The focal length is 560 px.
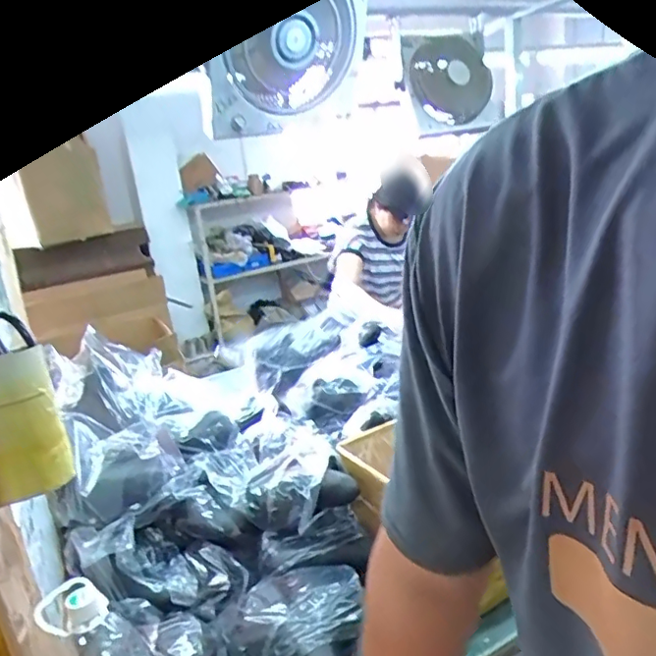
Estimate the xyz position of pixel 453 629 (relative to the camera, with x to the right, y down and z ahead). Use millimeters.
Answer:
(97, 234, 435)

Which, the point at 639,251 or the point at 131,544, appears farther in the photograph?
the point at 131,544

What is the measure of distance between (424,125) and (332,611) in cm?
130.0

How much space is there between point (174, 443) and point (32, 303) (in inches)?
72.20

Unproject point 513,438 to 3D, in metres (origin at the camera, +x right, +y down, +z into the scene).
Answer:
(0.091, 0.054, 0.274)

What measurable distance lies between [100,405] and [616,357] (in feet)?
3.43

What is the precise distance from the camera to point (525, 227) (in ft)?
0.84

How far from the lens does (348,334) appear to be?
1550mm

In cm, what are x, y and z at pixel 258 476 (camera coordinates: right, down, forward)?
(-13.0, 27.8, 104.8)

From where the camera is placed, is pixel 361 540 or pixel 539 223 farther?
pixel 361 540

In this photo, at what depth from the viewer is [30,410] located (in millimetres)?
522

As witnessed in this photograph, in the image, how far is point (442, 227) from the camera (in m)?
0.29

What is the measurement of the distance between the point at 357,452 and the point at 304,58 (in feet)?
2.42

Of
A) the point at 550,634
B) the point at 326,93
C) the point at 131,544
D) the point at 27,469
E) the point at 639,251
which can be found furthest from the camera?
the point at 326,93

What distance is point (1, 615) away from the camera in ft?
1.70

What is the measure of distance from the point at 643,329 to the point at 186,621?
842 mm

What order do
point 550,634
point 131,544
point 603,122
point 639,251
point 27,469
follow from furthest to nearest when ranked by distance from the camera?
1. point 131,544
2. point 27,469
3. point 550,634
4. point 603,122
5. point 639,251

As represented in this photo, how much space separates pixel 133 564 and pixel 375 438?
0.49 metres

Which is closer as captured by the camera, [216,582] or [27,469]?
[27,469]

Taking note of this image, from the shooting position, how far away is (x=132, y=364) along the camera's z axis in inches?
48.59

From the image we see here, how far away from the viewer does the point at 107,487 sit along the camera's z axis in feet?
3.03

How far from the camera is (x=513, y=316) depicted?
26.3 centimetres

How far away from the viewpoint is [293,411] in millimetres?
1430
